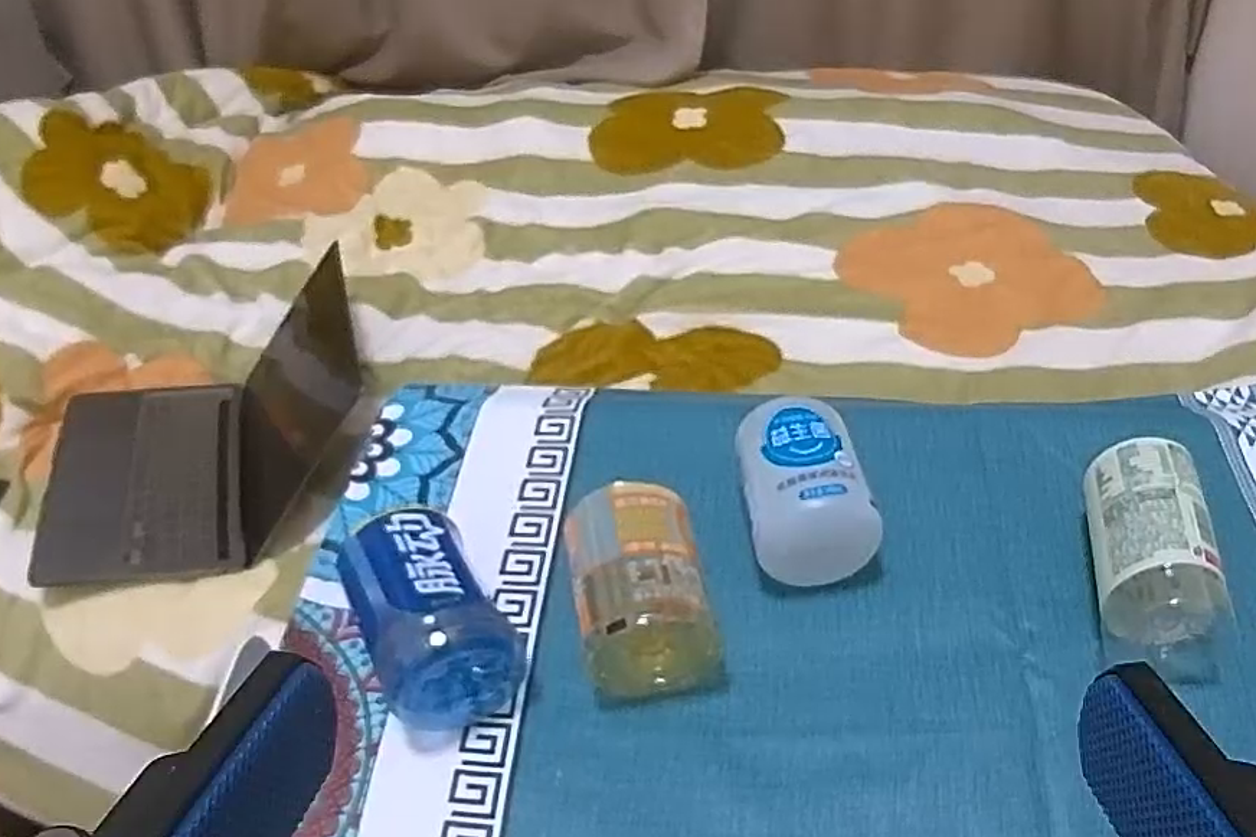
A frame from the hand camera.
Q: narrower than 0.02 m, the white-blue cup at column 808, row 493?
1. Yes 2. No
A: 2
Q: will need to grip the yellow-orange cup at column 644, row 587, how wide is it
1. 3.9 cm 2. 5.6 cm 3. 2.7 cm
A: 2
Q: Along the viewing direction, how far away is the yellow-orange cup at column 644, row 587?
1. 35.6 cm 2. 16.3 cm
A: 1
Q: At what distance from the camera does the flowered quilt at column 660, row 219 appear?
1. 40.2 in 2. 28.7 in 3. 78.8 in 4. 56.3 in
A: 1
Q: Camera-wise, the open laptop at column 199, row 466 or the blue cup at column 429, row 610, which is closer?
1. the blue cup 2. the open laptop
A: 1
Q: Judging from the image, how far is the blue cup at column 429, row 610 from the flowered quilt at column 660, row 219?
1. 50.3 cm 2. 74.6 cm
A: 2
